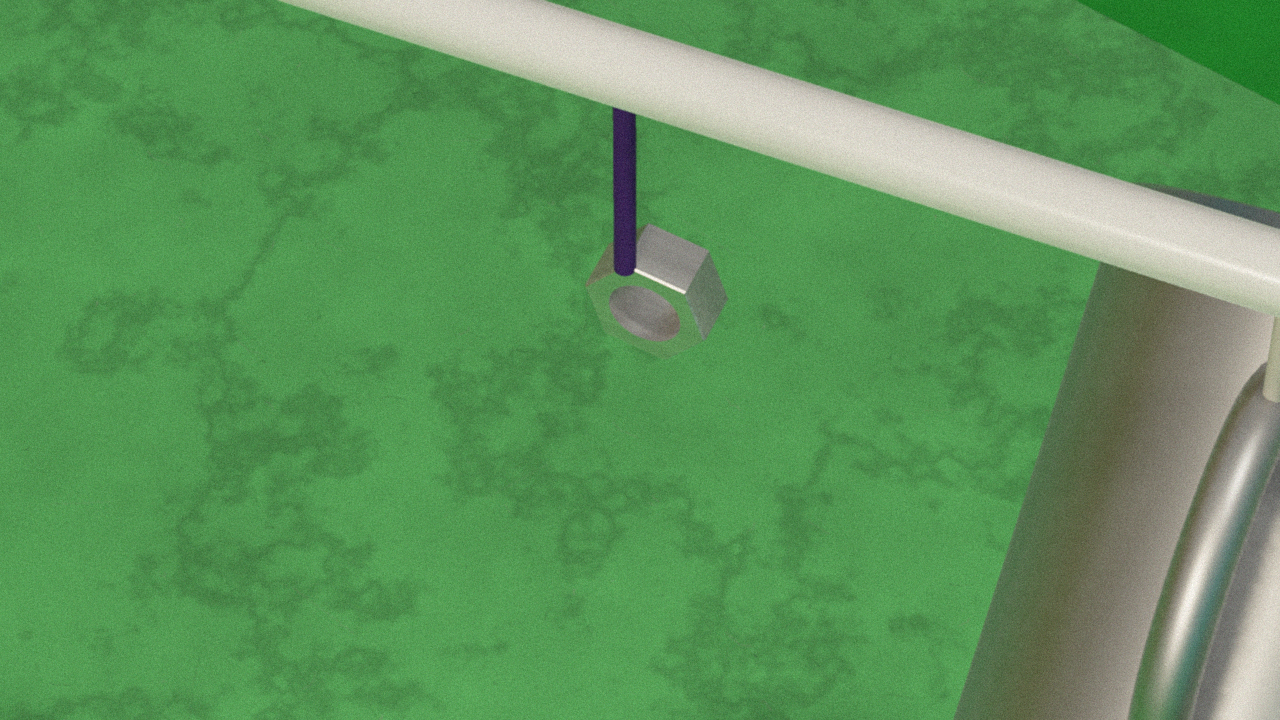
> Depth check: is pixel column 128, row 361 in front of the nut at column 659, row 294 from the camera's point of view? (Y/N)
N
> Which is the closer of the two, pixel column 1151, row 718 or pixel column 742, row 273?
Pixel column 1151, row 718 is nearer the lens.
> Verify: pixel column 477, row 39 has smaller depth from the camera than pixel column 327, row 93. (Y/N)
Y
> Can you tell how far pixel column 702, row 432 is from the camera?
The depth is 1159 mm.
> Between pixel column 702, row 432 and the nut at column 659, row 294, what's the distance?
Around 409 mm, point to point.
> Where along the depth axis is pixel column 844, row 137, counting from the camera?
Somewhere near 698 mm.
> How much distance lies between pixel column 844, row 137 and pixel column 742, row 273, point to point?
I get 496 mm.
